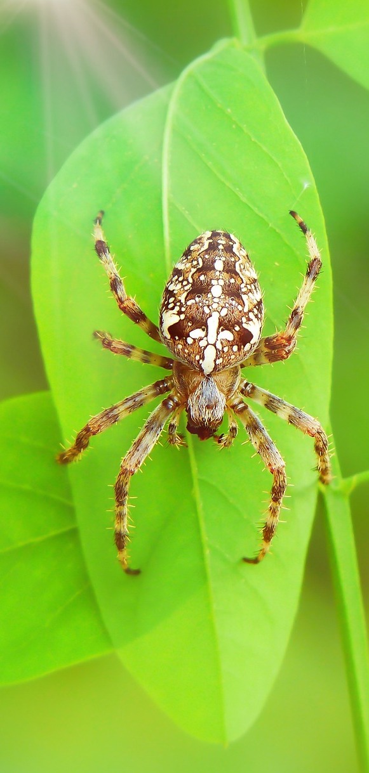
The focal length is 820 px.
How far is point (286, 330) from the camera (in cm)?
5.5
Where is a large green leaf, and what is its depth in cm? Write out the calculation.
Location: (201, 487)
Edge pixels: (178, 81), (201, 736)
Span in pixels = sqrt((201 - 178)**2 + (736 - 81)**2) = 655 px
Real span ~ 4.4 cm
Depth = focal length * real span / span in pixels = 820 * 4.4 / 655 = 5.5 cm
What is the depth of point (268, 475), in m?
0.057
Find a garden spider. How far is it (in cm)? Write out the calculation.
Location: (206, 366)
Edge pixels: (138, 572), (224, 233)
Span in pixels = sqrt((224 - 138)**2 + (572 - 233)**2) = 350 px
Real span ~ 2.4 cm
Depth = focal length * real span / span in pixels = 820 * 2.4 / 350 = 5.6 cm
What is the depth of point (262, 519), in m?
0.056
